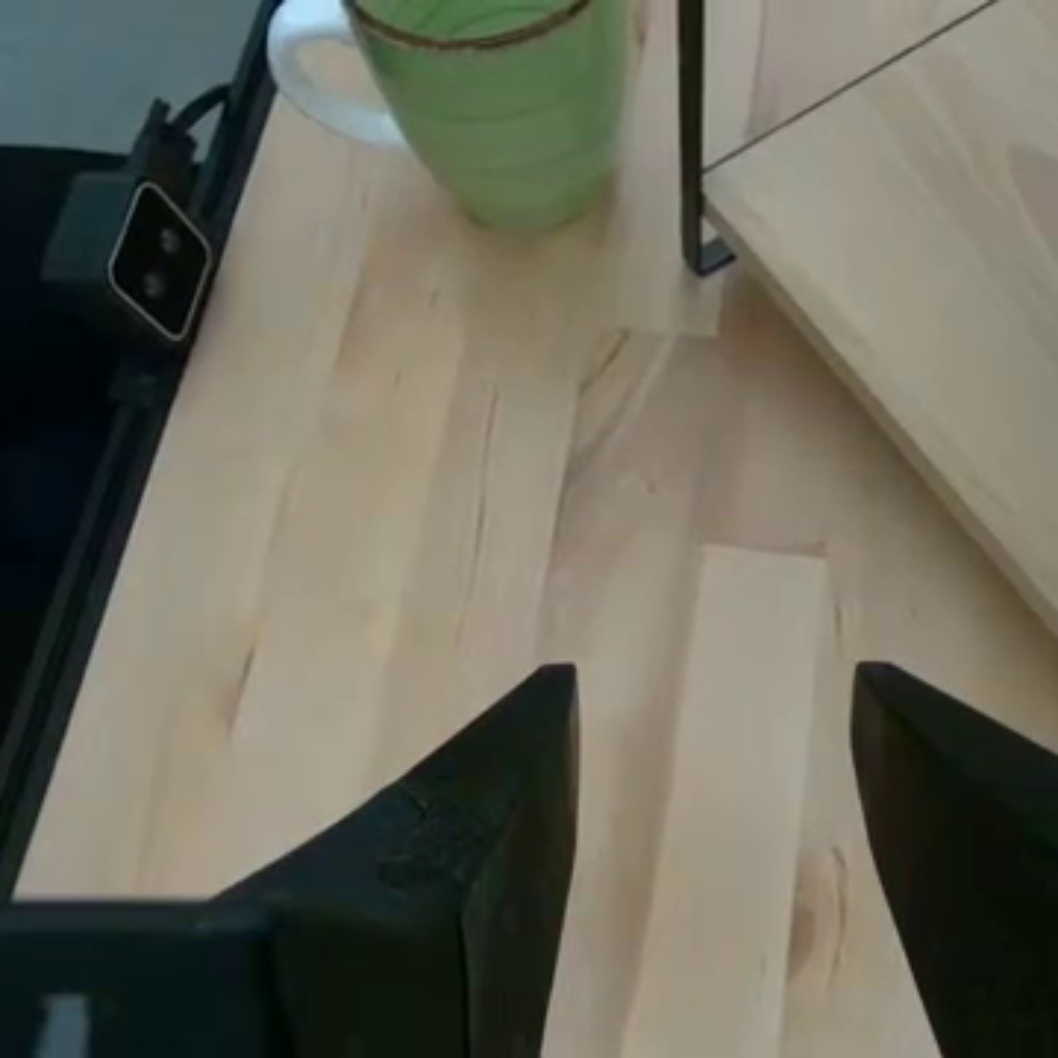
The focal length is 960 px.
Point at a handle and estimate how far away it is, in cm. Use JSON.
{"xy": [321, 104], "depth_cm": 32.7}
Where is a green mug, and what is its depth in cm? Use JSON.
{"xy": [498, 72], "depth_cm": 27.5}
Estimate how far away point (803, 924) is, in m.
0.281
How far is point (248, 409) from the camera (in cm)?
34.5
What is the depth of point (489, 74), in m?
0.276
